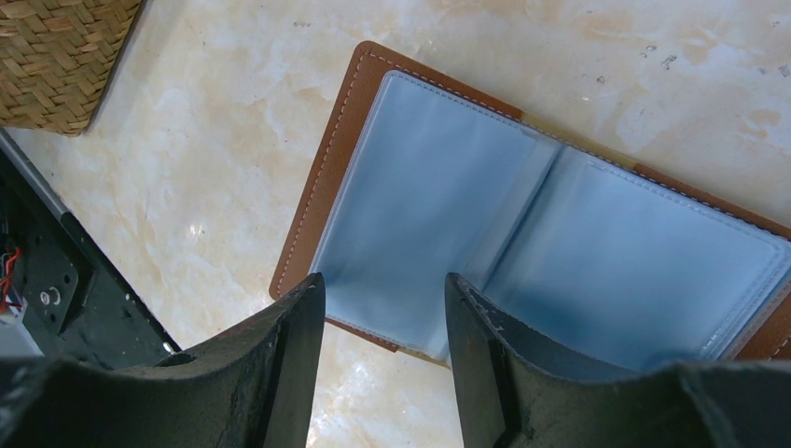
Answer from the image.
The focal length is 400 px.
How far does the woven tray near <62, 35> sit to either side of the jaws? Left by 6.4 inches
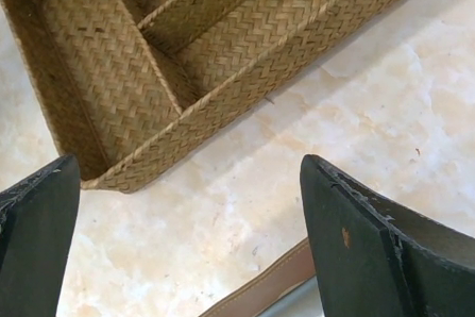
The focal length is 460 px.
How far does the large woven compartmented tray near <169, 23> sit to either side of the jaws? Left by 0.9 inches
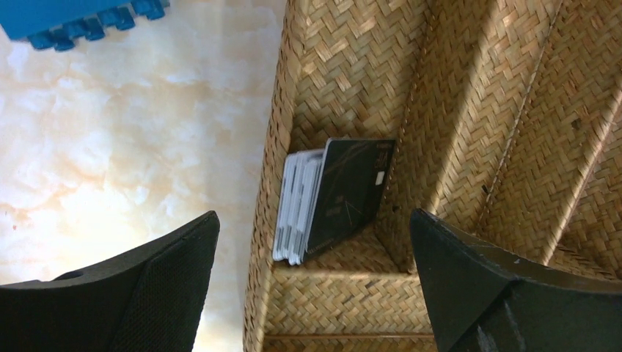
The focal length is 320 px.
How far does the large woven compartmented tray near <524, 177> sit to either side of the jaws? Right by 5.5 inches
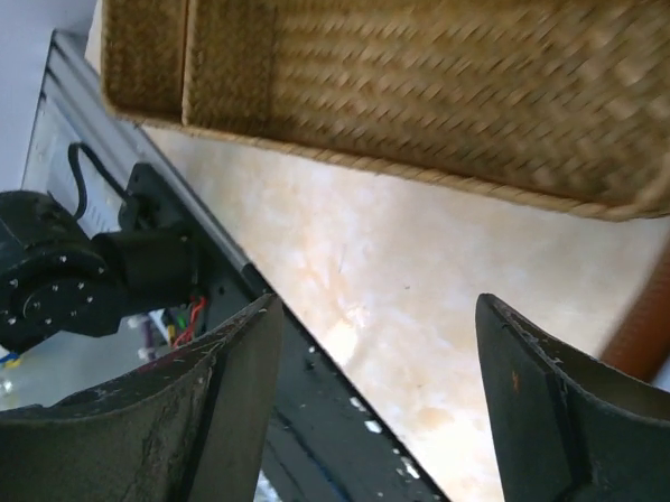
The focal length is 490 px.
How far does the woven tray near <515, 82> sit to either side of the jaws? Right by 2.4 inches
